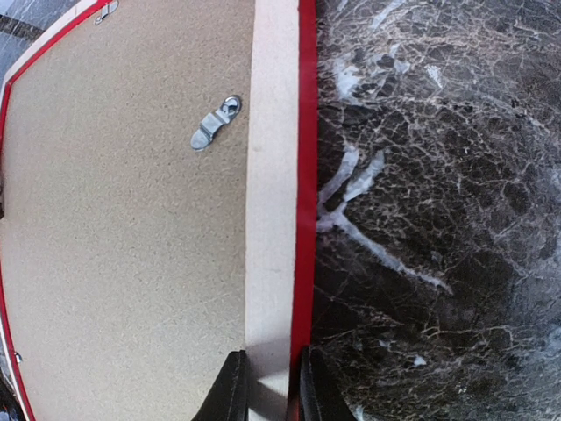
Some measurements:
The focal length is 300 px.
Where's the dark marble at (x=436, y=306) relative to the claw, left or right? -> right
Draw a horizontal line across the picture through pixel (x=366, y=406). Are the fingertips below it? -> nope
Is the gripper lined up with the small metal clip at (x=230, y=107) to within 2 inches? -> nope
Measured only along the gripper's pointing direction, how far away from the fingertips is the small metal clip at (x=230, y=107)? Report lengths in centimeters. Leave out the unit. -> 4.8
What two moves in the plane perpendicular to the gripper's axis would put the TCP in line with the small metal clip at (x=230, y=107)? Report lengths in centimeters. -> 1.6 to the left; 7.6 up
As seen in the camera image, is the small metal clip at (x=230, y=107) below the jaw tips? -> nope
